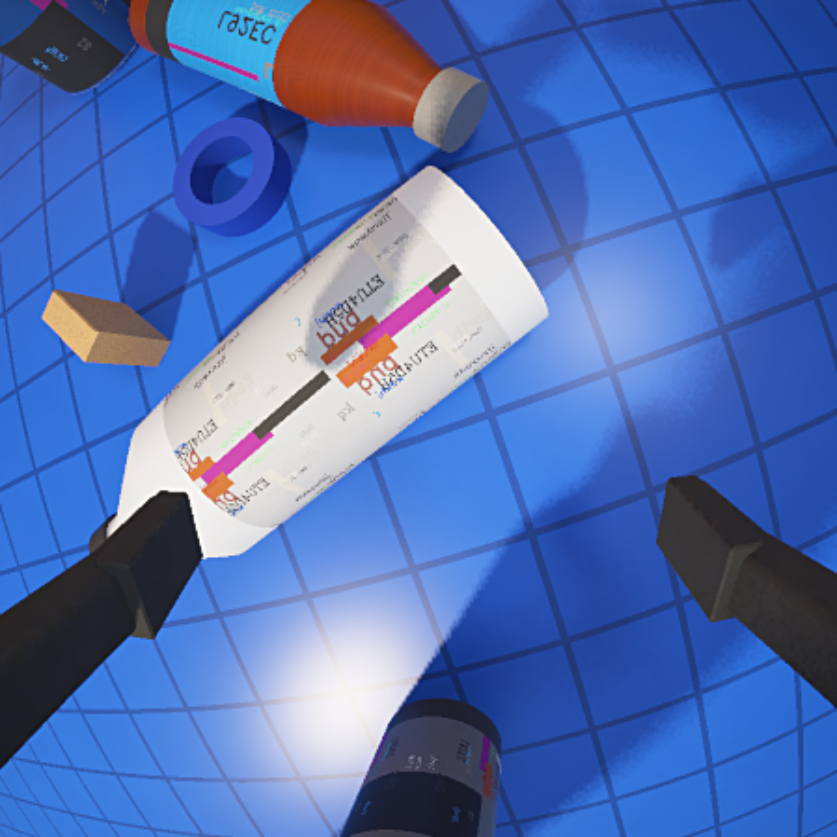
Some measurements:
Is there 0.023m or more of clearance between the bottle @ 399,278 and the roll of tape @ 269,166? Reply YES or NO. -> YES.
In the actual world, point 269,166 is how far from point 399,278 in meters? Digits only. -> 0.099
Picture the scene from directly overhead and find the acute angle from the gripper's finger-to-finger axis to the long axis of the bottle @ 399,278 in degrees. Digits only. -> 36
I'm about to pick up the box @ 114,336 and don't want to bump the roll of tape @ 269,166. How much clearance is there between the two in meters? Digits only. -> 0.052
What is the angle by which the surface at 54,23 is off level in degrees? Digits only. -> 90
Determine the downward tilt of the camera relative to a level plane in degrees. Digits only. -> 79
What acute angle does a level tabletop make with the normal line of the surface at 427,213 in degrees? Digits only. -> 73
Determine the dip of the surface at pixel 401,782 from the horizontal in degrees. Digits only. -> 90
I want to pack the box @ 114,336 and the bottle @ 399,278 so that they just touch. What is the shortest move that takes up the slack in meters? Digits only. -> 0.032
